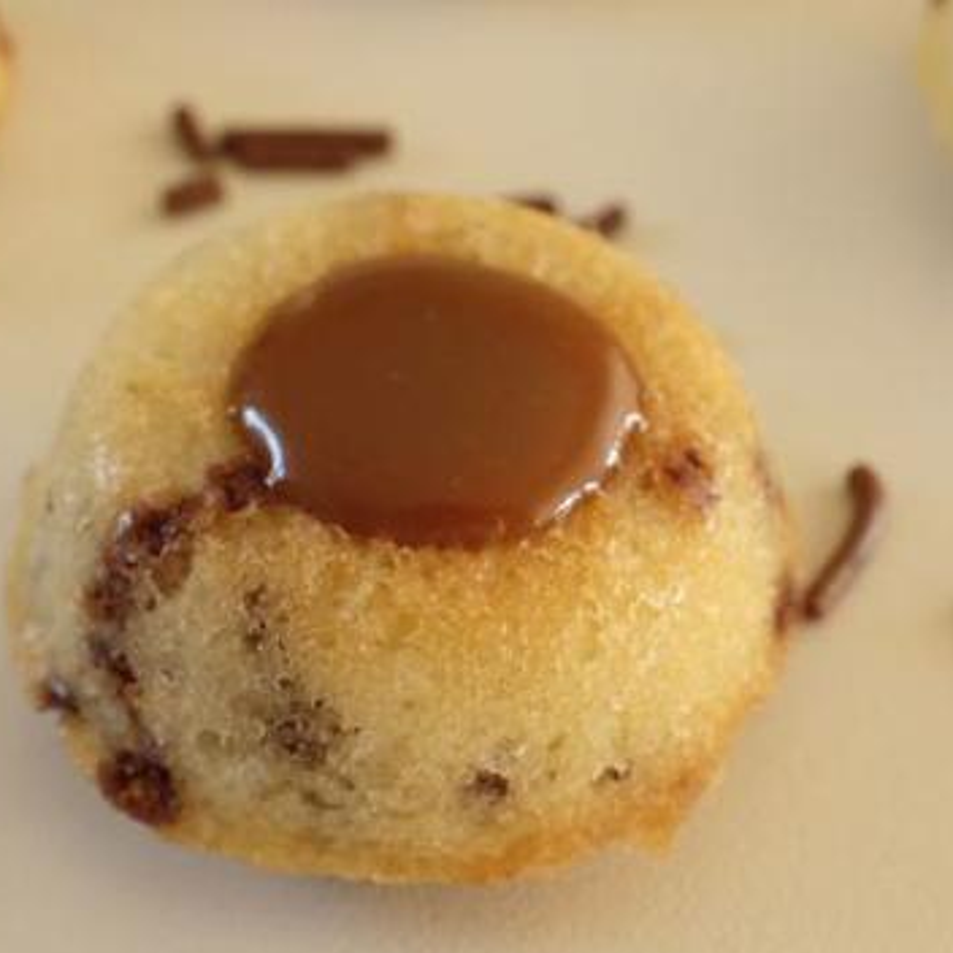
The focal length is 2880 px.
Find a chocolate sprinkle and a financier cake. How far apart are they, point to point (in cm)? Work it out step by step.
Chocolate sprinkle: at (848, 545), depth ~ 17.4 cm
Financier cake: at (402, 548), depth ~ 15.1 cm
Gap across the image ~ 2.7 cm
Depth gap = 17.4 - 15.1 = 2.3 cm
Distance = sqrt(gap across the image**2 + depth gap**2) = sqrt(2.7**2 + 2.3**2) = 3.5 cm
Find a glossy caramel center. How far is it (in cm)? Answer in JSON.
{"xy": [437, 402], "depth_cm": 15.4}
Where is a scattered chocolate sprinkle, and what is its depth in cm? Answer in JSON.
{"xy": [304, 147], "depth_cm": 20.2}
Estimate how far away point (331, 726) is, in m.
0.15
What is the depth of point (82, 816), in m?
0.16
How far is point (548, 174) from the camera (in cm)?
20.2
